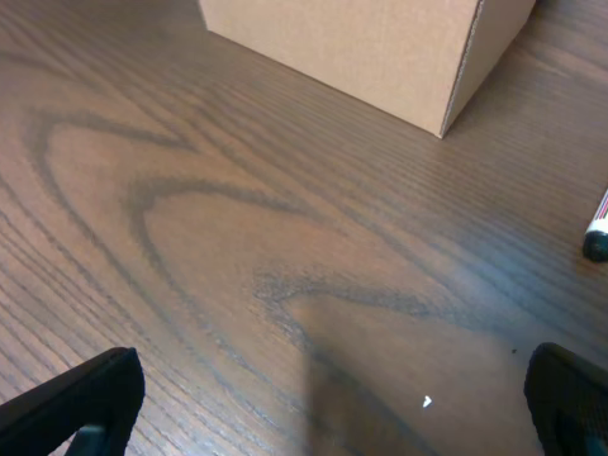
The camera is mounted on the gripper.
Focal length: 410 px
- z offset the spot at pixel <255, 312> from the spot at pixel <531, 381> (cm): 11
